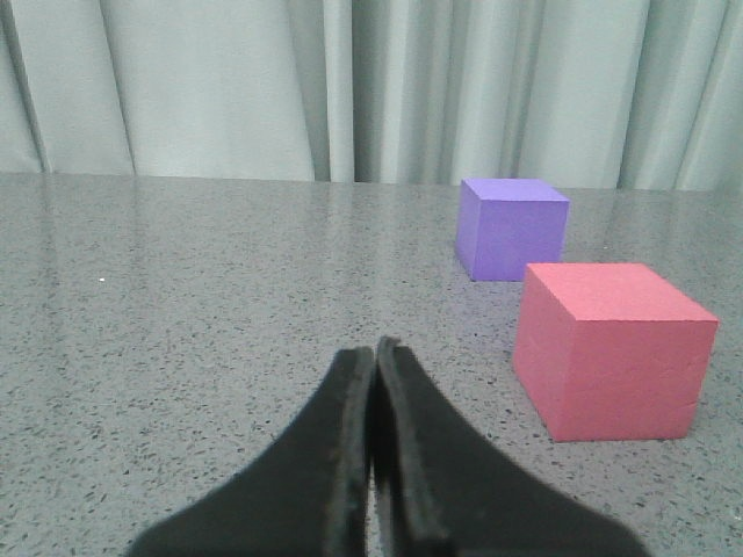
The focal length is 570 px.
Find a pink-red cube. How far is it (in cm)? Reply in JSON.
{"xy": [612, 351], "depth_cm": 23.1}
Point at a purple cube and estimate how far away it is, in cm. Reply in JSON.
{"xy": [512, 219], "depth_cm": 38.6}
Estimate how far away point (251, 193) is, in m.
0.589
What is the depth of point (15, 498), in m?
0.206
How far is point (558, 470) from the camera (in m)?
0.229
